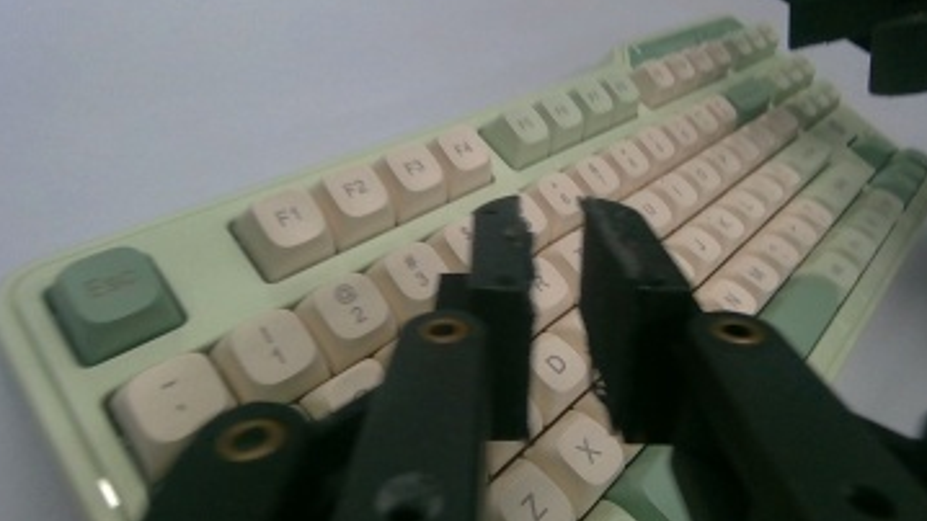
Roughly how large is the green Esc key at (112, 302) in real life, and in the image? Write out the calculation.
Real size ≈ 1.9 cm
Endpoints: (90, 257), (134, 345)
Size in pixels = √((134 − 90)² + (345 − 257)²) = 98 px
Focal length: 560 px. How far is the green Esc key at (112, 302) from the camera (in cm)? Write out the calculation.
Distance from the camera = focal length × real size / size in pixels = 560 × 1.9 / 98 = 10.9 cm
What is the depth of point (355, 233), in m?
0.14
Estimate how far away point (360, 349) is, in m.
0.12
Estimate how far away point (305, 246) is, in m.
0.13
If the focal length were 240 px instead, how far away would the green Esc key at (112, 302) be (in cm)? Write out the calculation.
Distance from the camera = focal length × real size / size in pixels = 240 × 1.9 / 98 = 4.7 cm
